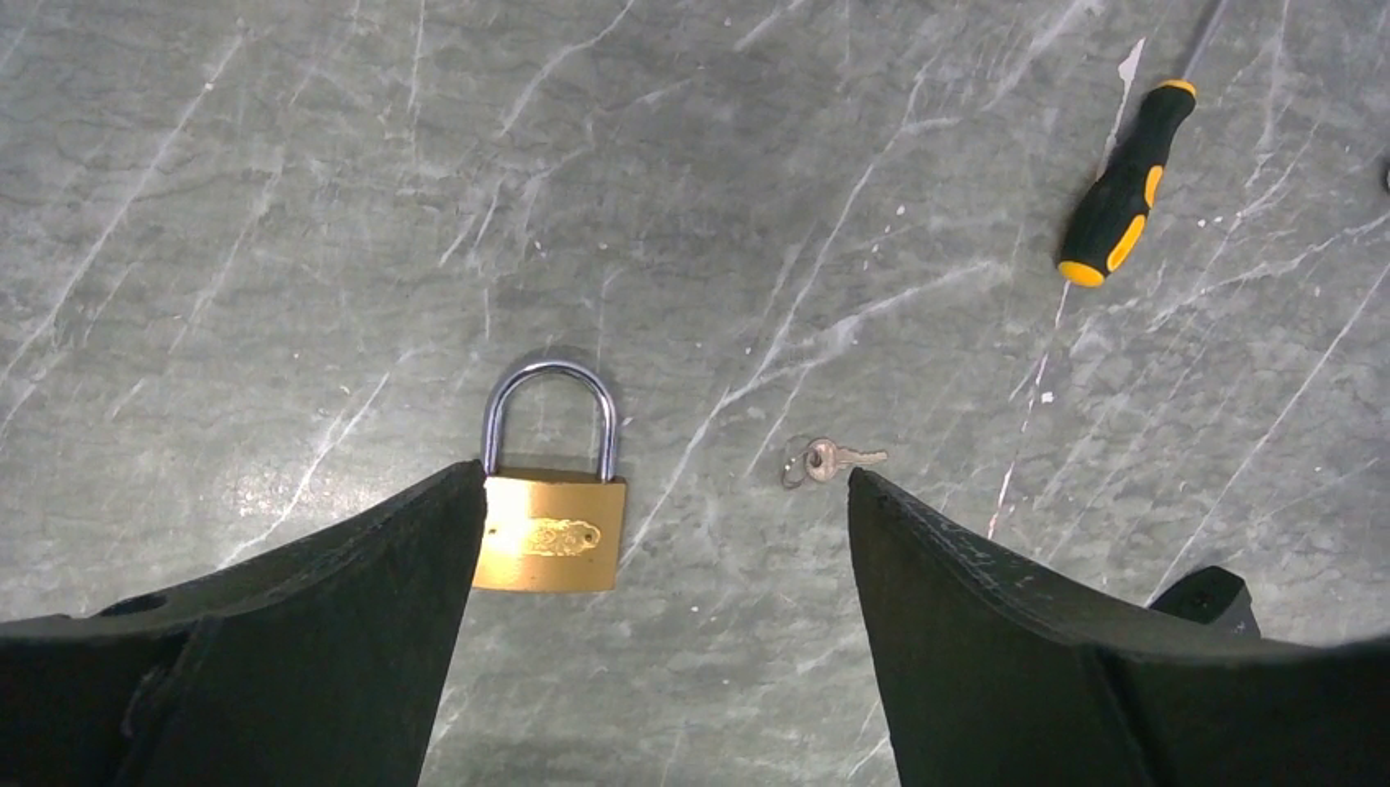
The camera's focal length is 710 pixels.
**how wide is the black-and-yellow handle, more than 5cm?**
no

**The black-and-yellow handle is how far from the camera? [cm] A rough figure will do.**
32

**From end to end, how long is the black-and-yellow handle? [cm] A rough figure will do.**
11

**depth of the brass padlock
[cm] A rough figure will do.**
30

